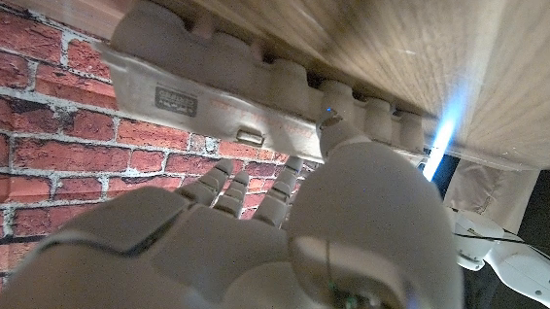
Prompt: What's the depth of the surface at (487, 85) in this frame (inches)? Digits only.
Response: 4.0

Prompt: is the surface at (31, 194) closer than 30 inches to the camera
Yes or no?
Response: Yes

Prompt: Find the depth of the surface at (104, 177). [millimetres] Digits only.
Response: 564

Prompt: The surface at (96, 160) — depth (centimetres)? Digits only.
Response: 54.4

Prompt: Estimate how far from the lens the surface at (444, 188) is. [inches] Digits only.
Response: 45.4

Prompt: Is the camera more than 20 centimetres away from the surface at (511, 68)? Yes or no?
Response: No

